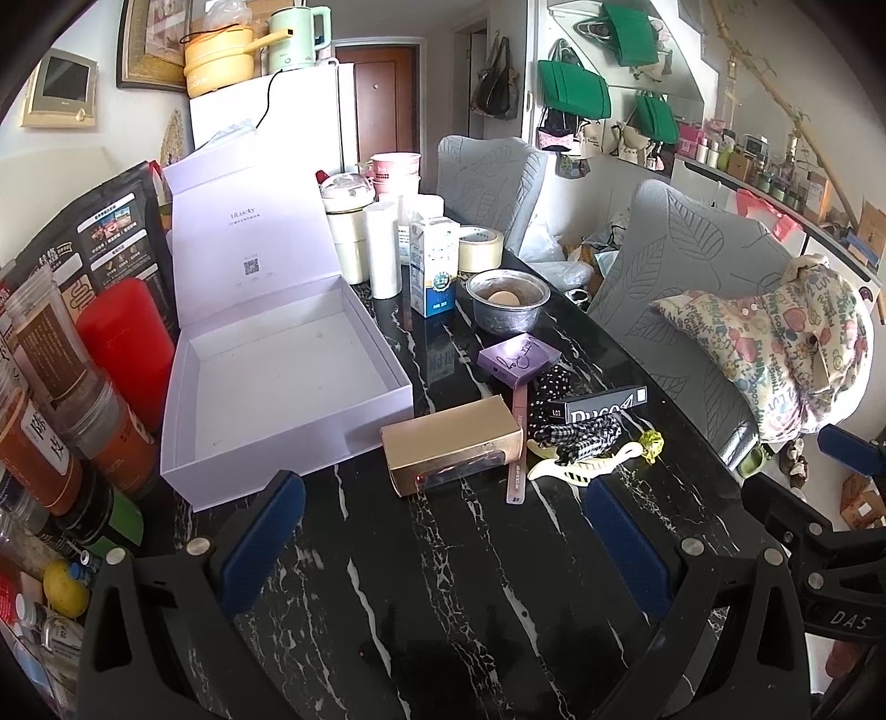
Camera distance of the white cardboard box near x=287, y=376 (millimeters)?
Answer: Its depth is about 346 mm.
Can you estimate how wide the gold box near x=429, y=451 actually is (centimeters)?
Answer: Best guess: 5 cm.
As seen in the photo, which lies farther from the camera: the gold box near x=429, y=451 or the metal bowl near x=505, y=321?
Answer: the metal bowl
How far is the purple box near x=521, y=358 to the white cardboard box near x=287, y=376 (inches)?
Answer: Close to 10 in.
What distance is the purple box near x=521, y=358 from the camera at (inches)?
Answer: Looks like 13 in.
